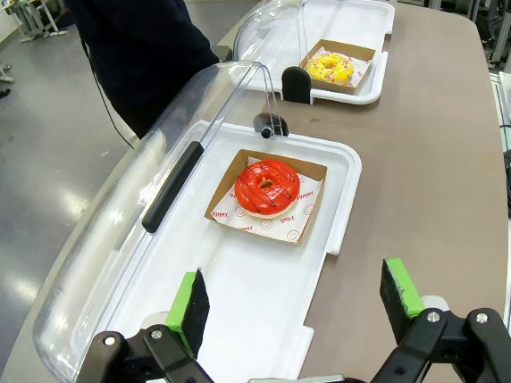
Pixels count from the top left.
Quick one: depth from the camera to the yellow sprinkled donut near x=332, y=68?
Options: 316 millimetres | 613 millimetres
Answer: 613 millimetres
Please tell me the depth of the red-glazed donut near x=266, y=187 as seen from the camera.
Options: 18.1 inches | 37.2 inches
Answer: 18.1 inches
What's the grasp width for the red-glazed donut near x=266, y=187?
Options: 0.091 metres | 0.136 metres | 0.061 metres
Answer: 0.091 metres
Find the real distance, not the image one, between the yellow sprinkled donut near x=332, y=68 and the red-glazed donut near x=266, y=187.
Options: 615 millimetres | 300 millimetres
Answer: 300 millimetres
